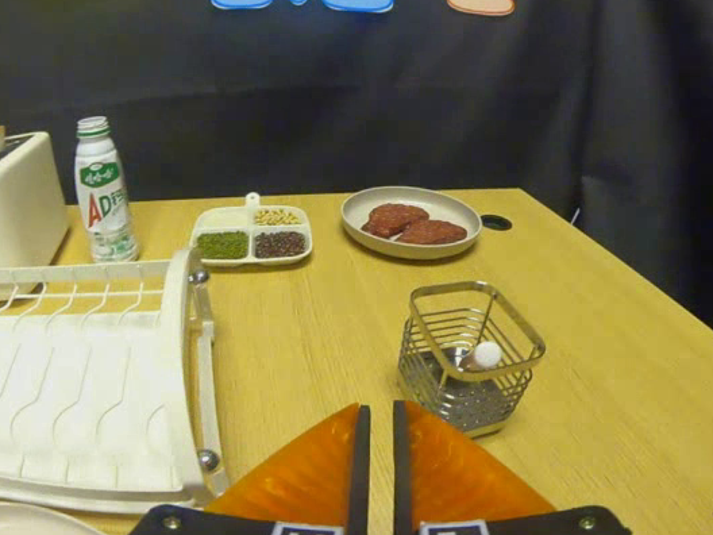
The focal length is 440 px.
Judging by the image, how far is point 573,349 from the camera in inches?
8.51

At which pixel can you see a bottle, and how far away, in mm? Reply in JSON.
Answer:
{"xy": [103, 191], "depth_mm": 237}

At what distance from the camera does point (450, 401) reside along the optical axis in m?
0.167

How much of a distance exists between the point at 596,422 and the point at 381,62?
41.4 centimetres

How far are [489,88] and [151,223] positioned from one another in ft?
1.278

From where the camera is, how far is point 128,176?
40.4 cm

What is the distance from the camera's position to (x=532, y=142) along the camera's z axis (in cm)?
49.3

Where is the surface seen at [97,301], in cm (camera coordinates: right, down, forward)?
(-15.2, 2.6, 22.8)

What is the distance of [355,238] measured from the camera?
1.000ft

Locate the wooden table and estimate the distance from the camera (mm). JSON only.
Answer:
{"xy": [634, 380], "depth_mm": 191}

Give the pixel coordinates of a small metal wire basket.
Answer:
(469, 355)

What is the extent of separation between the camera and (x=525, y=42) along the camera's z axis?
1.408 feet

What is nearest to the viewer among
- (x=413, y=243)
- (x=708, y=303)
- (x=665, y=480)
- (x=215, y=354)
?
(x=665, y=480)

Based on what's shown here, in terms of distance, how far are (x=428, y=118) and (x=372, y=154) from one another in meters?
0.079

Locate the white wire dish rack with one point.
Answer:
(26, 380)

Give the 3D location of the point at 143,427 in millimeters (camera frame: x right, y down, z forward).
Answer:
(-89, 78, 159)

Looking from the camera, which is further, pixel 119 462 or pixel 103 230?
pixel 103 230

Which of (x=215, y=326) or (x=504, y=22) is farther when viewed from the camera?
(x=504, y=22)

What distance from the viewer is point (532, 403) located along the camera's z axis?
0.184 meters

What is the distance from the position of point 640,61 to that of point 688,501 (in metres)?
0.541

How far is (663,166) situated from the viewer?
42.7 centimetres
